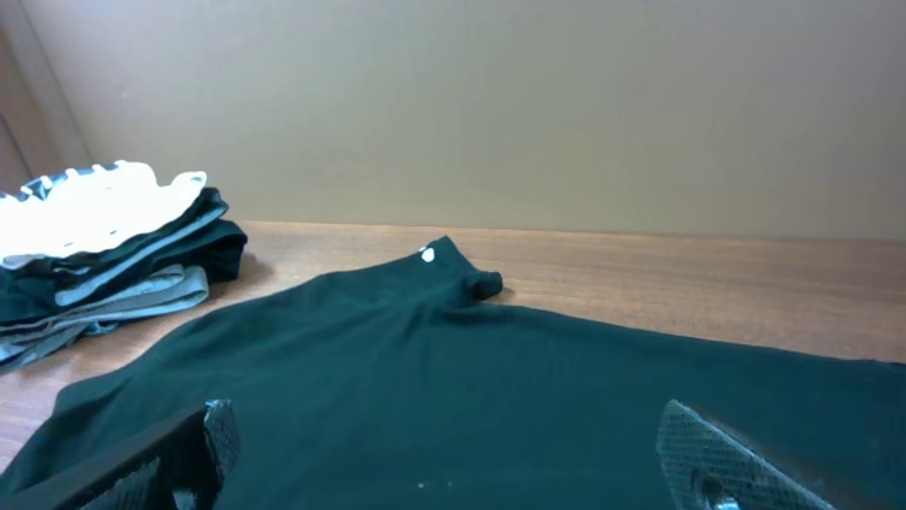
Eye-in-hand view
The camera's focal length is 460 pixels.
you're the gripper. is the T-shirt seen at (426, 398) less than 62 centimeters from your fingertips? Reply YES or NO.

YES.

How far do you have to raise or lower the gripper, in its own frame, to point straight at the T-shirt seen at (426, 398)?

Down by 18.4 centimeters.

